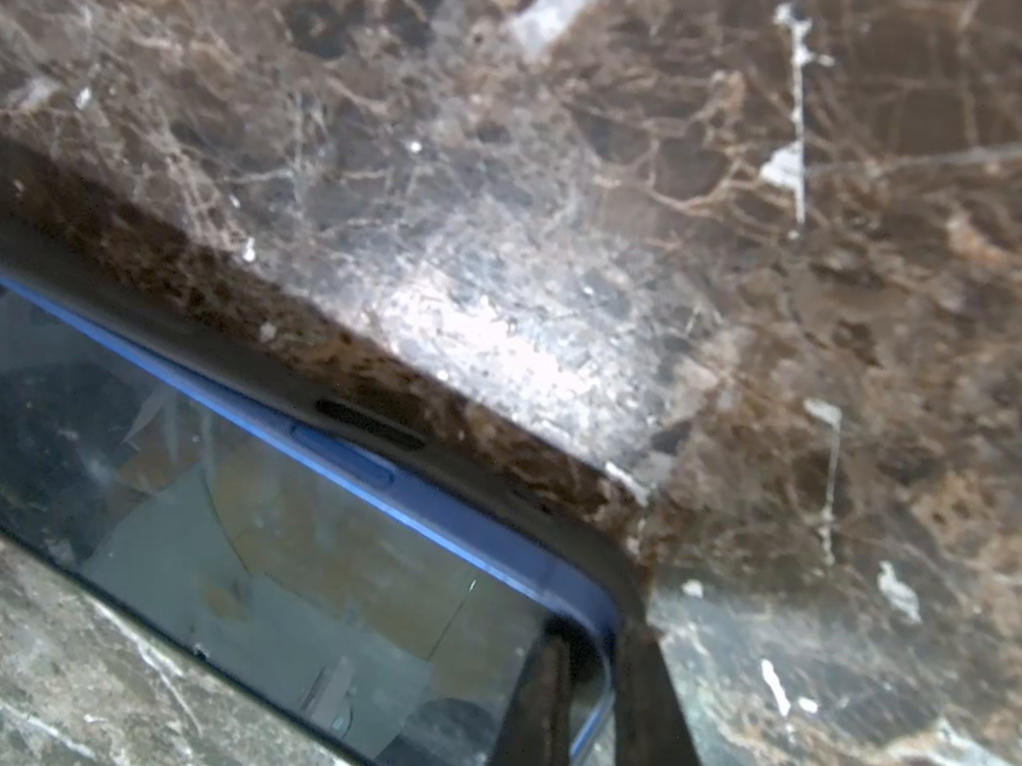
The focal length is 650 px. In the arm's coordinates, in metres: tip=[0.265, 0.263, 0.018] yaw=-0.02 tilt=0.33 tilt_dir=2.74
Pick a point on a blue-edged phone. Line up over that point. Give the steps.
Blue-edged phone: at (269, 523)
Where the gripper would land: (614, 585)
Gap right in the image ≈ -0.062 m
Gap up in the image ≈ 0.004 m
Image right, in the arm's axes = (cos(yaw), sin(yaw)) = (cos(-0.02), sin(-0.02)) = (1.000, -0.020)
Image up, in the arm's axes = (-sin(yaw), cos(yaw)) = (0.020, 1.000)
Move = gap right × image right + gap up × image up = -0.062 × (1.000, -0.020) + 0.004 × (0.020, 1.000) = (-0.062, 0.005) m
Goal = tip + move = (0.265, 0.263) + (-0.062, 0.005) = (0.203, 0.268) m
Length of the move = √((-0.062)² + 0.005²) = 0.062 m
Lined up before moving (within 0.02 m)? 0.062 ≥ 0.02, so no
